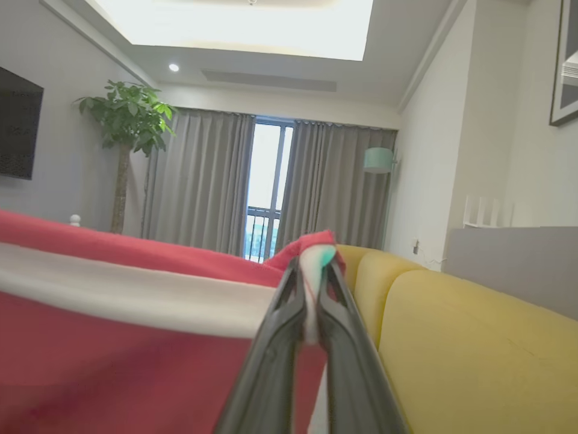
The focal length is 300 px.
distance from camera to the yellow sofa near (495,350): 47.2 centimeters
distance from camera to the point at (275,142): 383.2 centimeters
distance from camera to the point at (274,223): 375.9 centimeters
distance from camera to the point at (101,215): 311.1 centimeters
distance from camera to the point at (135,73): 345.8 centimeters
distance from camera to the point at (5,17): 207.2 centimeters
